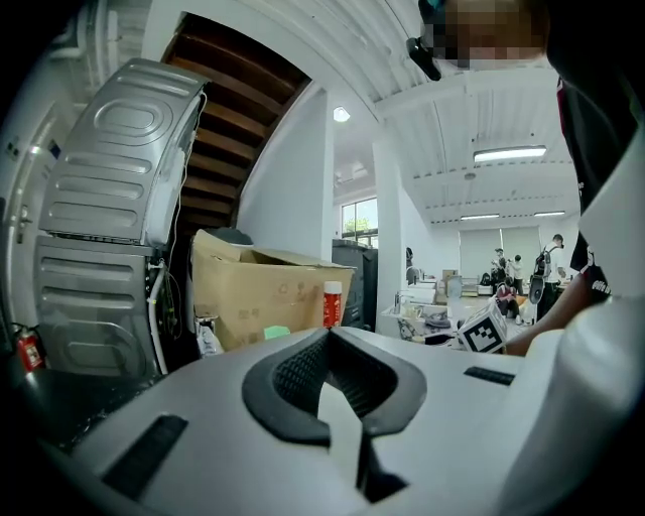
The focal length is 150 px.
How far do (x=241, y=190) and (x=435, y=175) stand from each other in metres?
3.457

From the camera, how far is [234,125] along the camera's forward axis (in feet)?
3.389

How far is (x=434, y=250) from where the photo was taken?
530.1cm

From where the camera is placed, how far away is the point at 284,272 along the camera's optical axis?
1.387 feet

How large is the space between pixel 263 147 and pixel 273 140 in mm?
305

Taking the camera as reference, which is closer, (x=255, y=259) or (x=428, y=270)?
(x=255, y=259)

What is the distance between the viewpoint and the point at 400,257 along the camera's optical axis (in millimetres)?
1360

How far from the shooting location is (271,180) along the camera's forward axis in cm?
140.8

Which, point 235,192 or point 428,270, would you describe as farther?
point 428,270

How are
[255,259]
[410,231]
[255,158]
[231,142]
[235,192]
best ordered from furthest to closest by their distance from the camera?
1. [410,231]
2. [235,192]
3. [255,158]
4. [231,142]
5. [255,259]

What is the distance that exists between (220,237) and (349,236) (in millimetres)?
5054

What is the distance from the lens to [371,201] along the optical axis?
518.6 cm

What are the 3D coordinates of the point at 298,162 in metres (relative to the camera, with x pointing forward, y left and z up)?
(1.111, 0.203, 0.759)

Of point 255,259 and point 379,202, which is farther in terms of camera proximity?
point 379,202

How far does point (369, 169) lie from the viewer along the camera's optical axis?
377.4 centimetres

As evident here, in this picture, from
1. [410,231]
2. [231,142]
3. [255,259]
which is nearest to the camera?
[255,259]

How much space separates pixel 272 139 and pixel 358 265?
1.802 meters

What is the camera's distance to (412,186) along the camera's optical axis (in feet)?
9.596

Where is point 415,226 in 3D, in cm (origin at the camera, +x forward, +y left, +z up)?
(583.6, -390.2, 128.0)

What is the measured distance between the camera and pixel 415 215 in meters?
5.823

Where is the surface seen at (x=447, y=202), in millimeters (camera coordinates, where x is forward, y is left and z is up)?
(3445, -3485, 1527)

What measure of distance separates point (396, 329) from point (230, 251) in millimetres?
1074

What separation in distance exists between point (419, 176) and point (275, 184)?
115.74 inches
